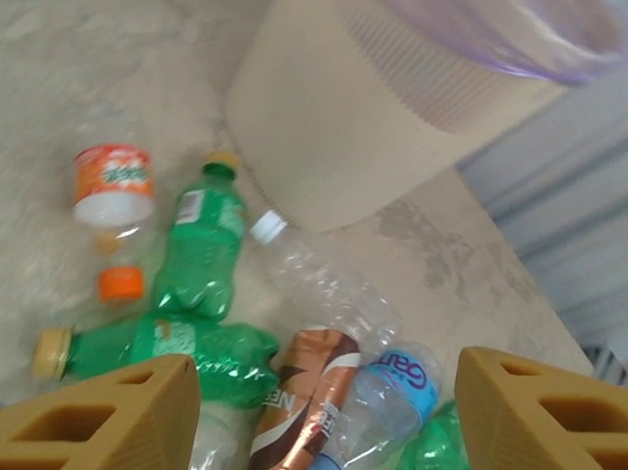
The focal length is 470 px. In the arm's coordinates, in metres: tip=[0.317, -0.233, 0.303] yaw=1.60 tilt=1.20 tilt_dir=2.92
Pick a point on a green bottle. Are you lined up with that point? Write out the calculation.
Green bottle: at (195, 275)
Going straight down, the gripper lands: below the picture
Error right in the picture ~ 0.034 m
Error up in the picture ~ 0.140 m
Picture right, in the arm's axes = (cos(yaw), sin(yaw)) = (cos(1.60), sin(1.60)) = (-0.029, 1.000)
Picture up, in the arm's axes = (-sin(yaw), cos(yaw)) = (-1.000, -0.029)
Move = error right * picture right + error up * picture up = 0.034 * (-0.029, 1.000) + 0.140 * (-1.000, -0.029) = (-0.141, 0.030) m
Target = tip + move = (0.317, -0.233) + (-0.141, 0.030) = (0.176, -0.203) m
Length of the move = sqrt((-0.141)**2 + 0.030**2) = 0.144 m
Lined up (within 0.02 m)? 0.144 >= 0.02, so no
